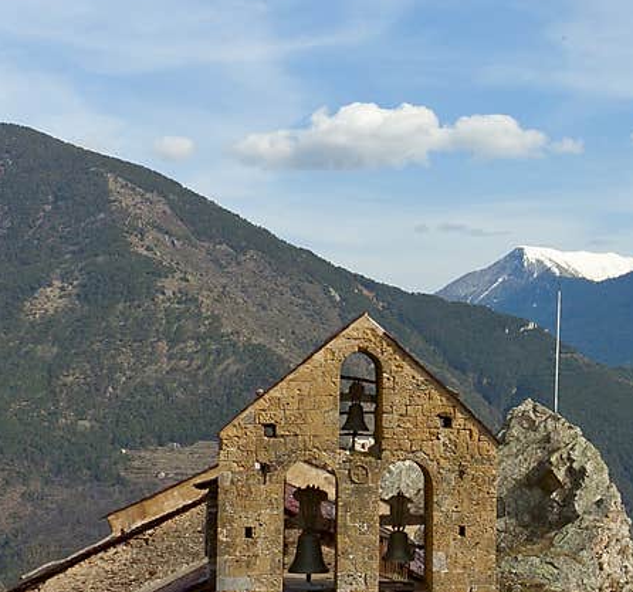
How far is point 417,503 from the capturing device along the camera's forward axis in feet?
120

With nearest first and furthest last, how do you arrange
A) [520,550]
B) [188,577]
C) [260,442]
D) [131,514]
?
[260,442] → [188,577] → [131,514] → [520,550]

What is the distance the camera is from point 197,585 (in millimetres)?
17968

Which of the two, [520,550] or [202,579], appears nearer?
[202,579]

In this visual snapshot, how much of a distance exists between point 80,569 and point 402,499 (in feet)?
26.3

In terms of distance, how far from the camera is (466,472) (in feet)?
55.4

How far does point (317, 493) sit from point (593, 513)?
1356 inches

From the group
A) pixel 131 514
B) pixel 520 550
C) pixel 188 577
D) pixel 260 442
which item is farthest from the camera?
pixel 520 550

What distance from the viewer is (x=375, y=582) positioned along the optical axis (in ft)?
54.1

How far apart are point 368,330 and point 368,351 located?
311 millimetres

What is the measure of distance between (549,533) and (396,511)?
33.0 m

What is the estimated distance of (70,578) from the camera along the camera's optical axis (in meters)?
24.1

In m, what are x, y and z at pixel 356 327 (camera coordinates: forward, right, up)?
(16.88, 0.55, -0.43)

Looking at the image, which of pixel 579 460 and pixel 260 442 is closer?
pixel 260 442

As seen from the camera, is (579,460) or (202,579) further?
(579,460)

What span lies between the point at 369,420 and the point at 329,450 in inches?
109

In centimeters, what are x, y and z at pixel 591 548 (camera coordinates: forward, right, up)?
(4924, 1099, -1012)

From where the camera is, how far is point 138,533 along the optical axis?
24.2 meters

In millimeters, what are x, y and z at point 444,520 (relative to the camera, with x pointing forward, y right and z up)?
(16707, 1737, -3038)

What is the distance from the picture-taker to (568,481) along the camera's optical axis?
53.0 m

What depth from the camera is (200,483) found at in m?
25.3

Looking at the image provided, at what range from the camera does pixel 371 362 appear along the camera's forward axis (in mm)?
17072

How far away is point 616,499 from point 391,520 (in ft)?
117
